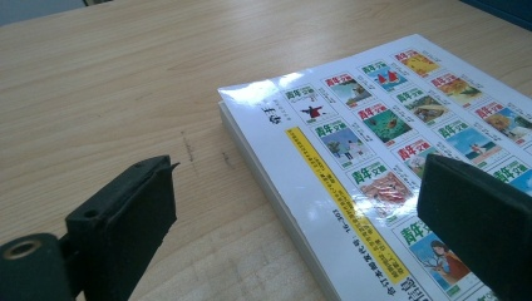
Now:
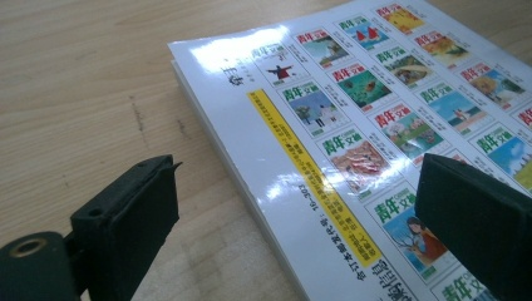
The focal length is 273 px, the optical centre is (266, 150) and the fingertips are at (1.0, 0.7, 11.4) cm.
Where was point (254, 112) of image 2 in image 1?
[291, 146]
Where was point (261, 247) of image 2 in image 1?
[299, 265]
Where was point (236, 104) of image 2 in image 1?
[276, 140]
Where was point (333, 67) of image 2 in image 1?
[358, 106]
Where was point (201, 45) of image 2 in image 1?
[243, 88]
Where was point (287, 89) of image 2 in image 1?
[319, 127]
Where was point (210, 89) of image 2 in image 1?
[254, 127]
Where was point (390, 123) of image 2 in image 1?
[411, 156]
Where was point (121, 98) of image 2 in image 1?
[173, 133]
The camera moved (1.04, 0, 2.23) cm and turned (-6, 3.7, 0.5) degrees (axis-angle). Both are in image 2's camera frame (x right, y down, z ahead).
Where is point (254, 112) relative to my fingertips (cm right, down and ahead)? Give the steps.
In image 1: (291, 146)
Lens distortion: small
With the camera's turn undone = (291, 146) rotated by (6, -3.7, -0.5) degrees = (273, 117)
Parallax in x = 273 - 254 = 19 px
Pixels from centre = 273 - 266 = 7 px
Depth = (focal length × move right - pixels from centre × move ahead) / parallax = (273 × 1.04 - 7 × 2.23) / 19 = (283.92 - 15.61) / 19 = 268.31 / 19 = 14.1 cm
Right of the camera = (x - centre x) × depth / focal length = (254 - 266) × 14.1 / 273 = -0.6 cm
Down from the camera = (y - centre y) × depth / focal length = (112 - 150) × 14.1 / 273 = -2.0 cm
Offset = (right, down, depth) - fingertips = (-0.6, -2.0, 14.1) - (1.0, 0.7, 11.4) = (-1.6, -2.7, 2.7) cm
Between the fingers? no
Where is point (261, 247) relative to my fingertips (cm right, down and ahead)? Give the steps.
In image 1: (299, 265)
Lens distortion: small
With the camera's turn undone = (299, 265) rotated by (6, -3.7, -0.5) degrees = (281, 232)
Parallax in x = 281 - 261 = 20 px
Pixels from centre = 281 - 266 = 15 px
Depth = (focal length × move right - pixels from centre × move ahead) / parallax = (273 × 1.04 - 15 × 2.23) / 20 = (283.92 - 33.45) / 20 = 250.47 / 20 = 12.5 cm
Right of the camera = (x - centre x) × depth / focal length = (261 - 266) × 12.5 / 273 = -0.2 cm
Down from the camera = (y - centre y) × depth / focal length = (247 - 150) × 12.5 / 273 = 4.4 cm
Offset = (right, down, depth) - fingertips = (-0.2, 4.4, 12.5) - (1.0, 0.7, 11.4) = (-1.2, 3.7, 1.1) cm
Between the fingers? no
